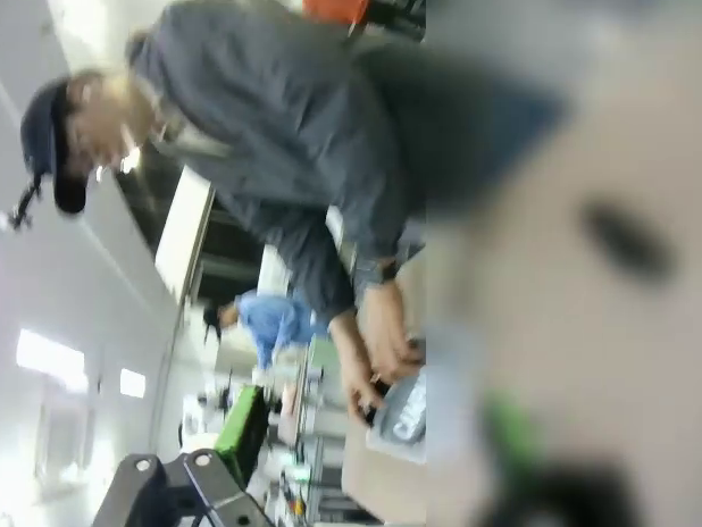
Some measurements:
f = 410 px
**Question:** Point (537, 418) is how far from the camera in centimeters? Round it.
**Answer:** 43 cm

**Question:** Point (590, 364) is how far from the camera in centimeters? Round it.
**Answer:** 37 cm

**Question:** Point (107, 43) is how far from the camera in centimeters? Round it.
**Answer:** 315 cm

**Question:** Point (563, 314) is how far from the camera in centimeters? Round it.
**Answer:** 43 cm

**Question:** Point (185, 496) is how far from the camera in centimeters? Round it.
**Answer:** 8 cm

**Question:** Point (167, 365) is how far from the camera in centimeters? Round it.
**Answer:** 510 cm

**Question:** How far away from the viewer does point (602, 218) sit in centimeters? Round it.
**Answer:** 39 cm

